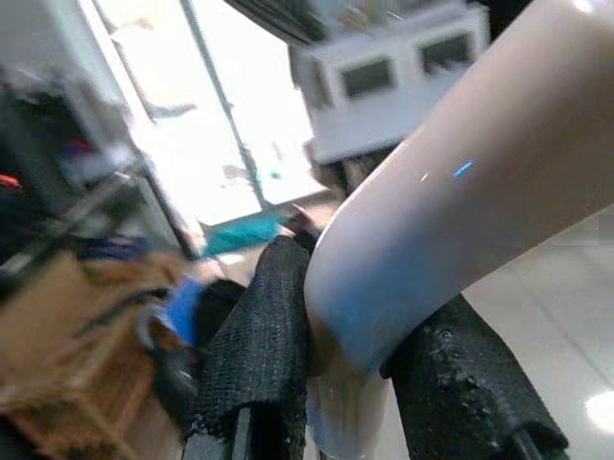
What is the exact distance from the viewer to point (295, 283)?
0.070 m

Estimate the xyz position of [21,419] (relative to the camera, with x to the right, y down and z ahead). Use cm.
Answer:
(-70.4, 47.7, 95.9)

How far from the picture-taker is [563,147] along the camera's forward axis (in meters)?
0.062

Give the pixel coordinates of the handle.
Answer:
(432, 219)

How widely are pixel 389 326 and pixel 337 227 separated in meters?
0.019

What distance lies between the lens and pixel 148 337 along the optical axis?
3.574 ft

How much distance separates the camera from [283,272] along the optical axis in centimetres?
7.1

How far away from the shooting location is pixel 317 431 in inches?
3.66

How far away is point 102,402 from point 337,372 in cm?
112.0

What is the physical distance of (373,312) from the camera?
65 millimetres

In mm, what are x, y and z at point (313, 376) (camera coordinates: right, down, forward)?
(1, 30, 77)

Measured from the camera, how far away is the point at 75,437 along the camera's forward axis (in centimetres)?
101.1

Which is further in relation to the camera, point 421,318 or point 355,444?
point 355,444

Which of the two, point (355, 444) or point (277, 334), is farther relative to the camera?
point (355, 444)

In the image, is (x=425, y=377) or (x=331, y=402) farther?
(x=331, y=402)

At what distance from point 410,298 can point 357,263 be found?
10mm

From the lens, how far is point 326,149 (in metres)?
1.078
